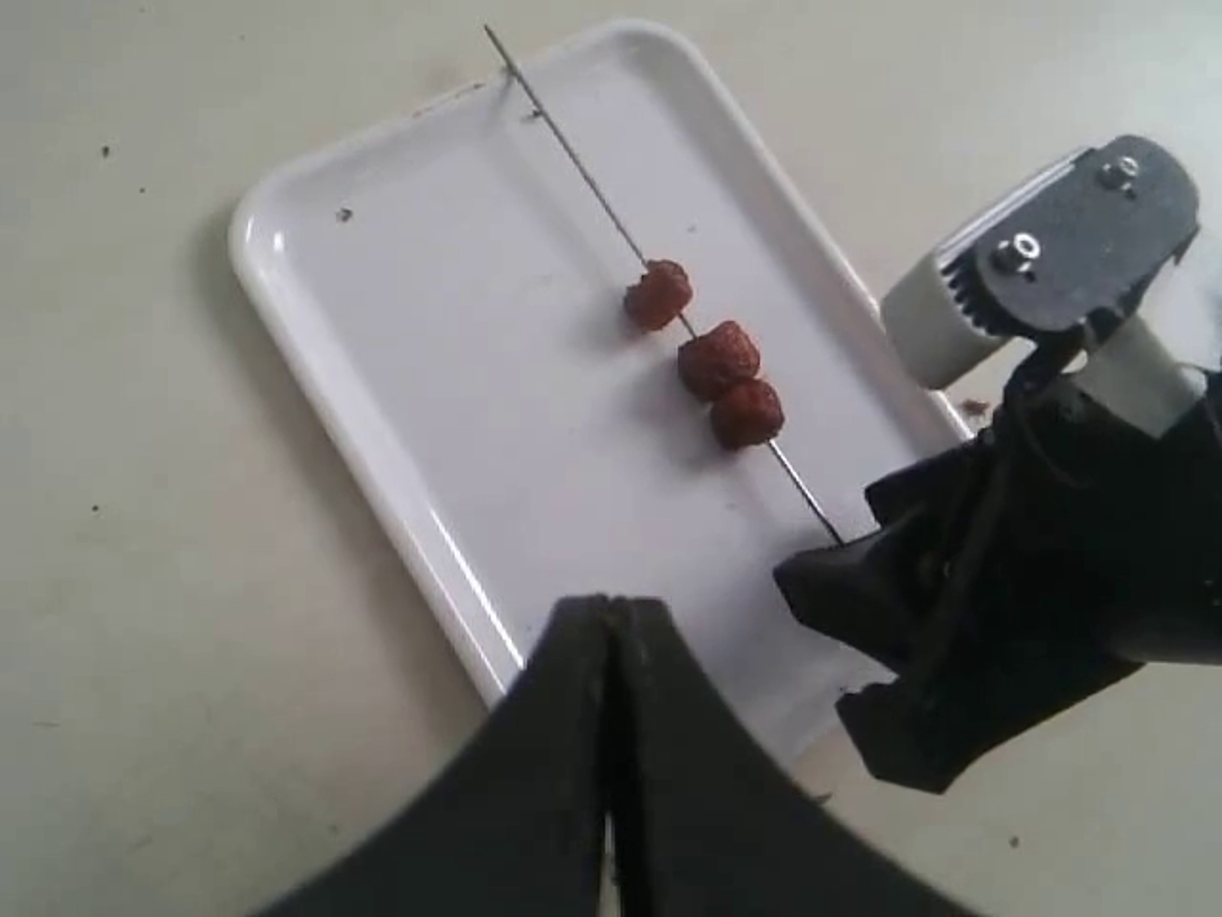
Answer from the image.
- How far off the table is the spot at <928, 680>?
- roughly 11.3 centimeters
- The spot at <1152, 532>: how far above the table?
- roughly 16.0 centimeters
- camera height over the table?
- roughly 31.9 centimeters
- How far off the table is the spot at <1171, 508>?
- roughly 16.6 centimeters
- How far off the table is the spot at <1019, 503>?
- roughly 14.0 centimeters
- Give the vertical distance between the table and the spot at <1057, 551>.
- roughly 14.0 centimeters
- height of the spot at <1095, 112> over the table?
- roughly 0.0 centimeters
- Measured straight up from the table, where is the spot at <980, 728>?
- roughly 11.5 centimeters
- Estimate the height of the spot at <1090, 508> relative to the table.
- roughly 15.2 centimeters
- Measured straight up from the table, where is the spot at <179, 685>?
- roughly 0.0 centimeters
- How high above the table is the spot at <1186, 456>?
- roughly 17.2 centimeters
